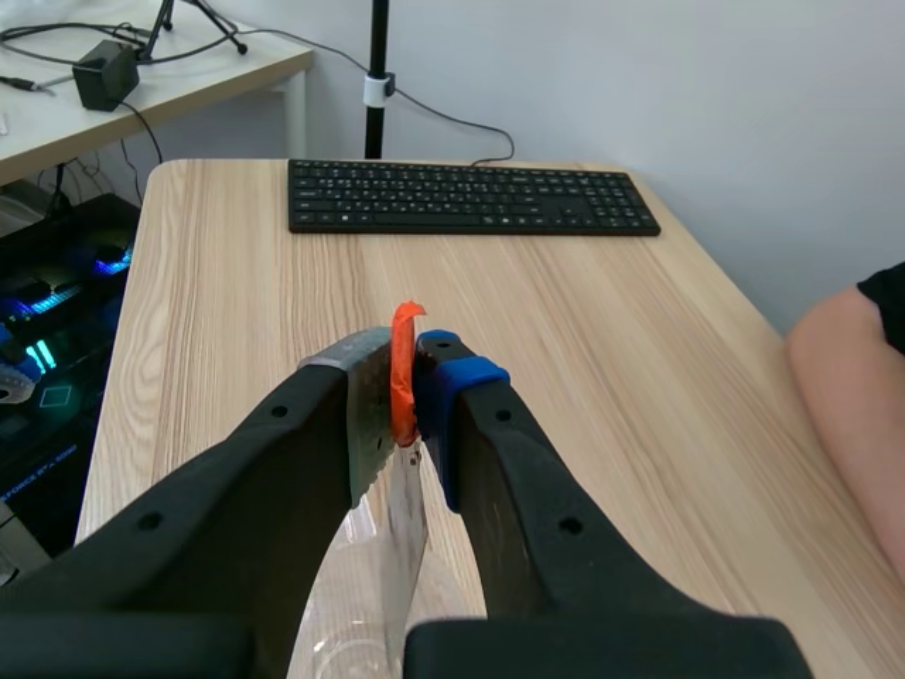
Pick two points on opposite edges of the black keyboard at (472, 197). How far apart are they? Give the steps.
True size: about 41.2 cm
Edges: (288, 196), (642, 199)
Size in pixels = sqrt((642 - 288)^2 + (199 - 196)^2) = 354 px
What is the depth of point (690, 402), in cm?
46.8
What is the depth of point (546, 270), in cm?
56.7
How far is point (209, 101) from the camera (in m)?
0.744
